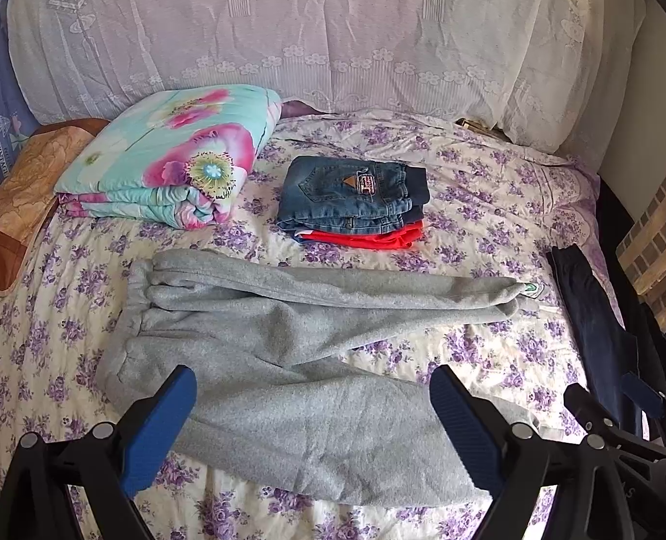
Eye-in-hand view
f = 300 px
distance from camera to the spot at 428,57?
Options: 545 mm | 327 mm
545 mm
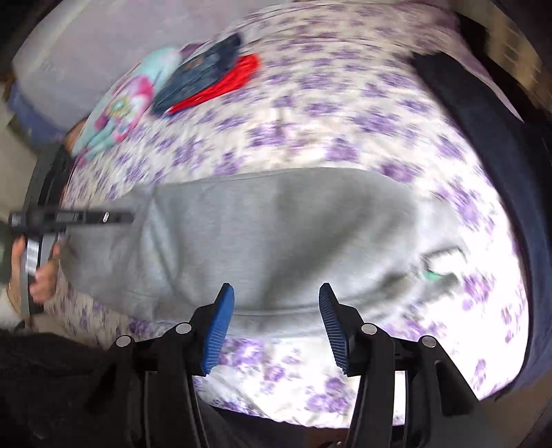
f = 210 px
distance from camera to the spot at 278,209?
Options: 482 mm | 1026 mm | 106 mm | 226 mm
226 mm
